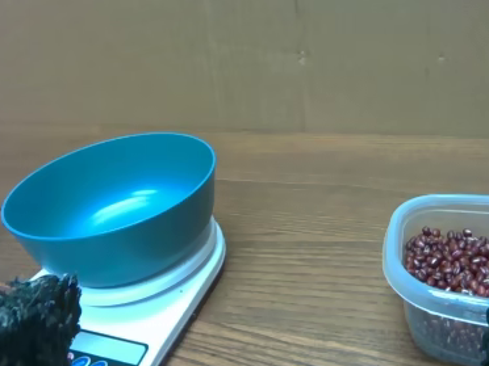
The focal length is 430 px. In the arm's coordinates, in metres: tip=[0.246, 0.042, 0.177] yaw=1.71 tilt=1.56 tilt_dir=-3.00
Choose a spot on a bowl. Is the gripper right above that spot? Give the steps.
Bowl: pixel (113, 206)
Going straight down, the gripper lands: below the image
Error right in the image ≈ -0.186 m
Error up in the image ≈ 0.278 m
Image right, in the arm's axes = (cos(yaw), sin(yaw)) = (cos(1.71), sin(1.71)) = (-0.139, 0.990)
Image up, in the arm's axes = (-sin(yaw), cos(yaw)) = (-0.990, -0.139)
Move = error right * image right + error up * image up = -0.186 * (-0.139, 0.990) + 0.278 * (-0.990, -0.139) = (-0.249, -0.223) m
New position = tip + move = (0.246, 0.042) + (-0.249, -0.223) = (-0.003, -0.181) m
Length of the move = sqrt((-0.249)^2 + (-0.223)^2) = 0.334 m
Lined up (within 0.02 m)? 0.334 >= 0.02, so no
